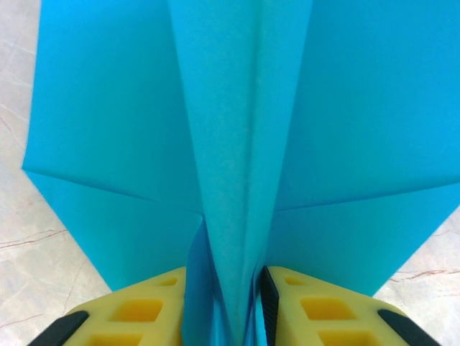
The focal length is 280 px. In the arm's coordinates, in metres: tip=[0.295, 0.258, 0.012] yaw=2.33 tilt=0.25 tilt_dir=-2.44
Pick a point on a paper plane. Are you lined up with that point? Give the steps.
Paper plane: at (244, 130)
Going straight down, the gripper lands at: (231, 281)
Offset right in the image ≈ 0.004 m
Offset up in the image ≈ 0.050 m
Image right, in the arm's axes = (cos(yaw), sin(yaw)) = (cos(2.33), sin(2.33)) = (-0.688, 0.725)
Image up, in the arm's axes = (-sin(yaw), cos(yaw)) = (-0.725, -0.688)
Move = offset right × image right + offset up × image up = 0.004 × (-0.688, 0.725) + 0.050 × (-0.725, -0.688) = (-0.039, -0.032) m
Target = tip + move = (0.295, 0.258) + (-0.039, -0.032) = (0.256, 0.226) m
Distance to move = √((-0.039)² + (-0.032)²) = 0.050 m
Lined up (within 0.02 m)? 0.050 ≥ 0.02, so no
